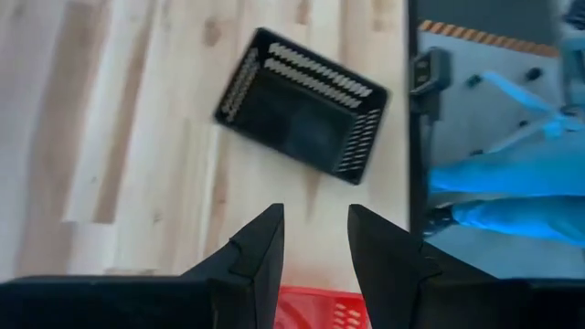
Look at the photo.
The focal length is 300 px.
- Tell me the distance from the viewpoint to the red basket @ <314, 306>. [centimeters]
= 30.5
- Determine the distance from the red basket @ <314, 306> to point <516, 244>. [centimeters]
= 139.9
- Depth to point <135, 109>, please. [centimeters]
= 31.3
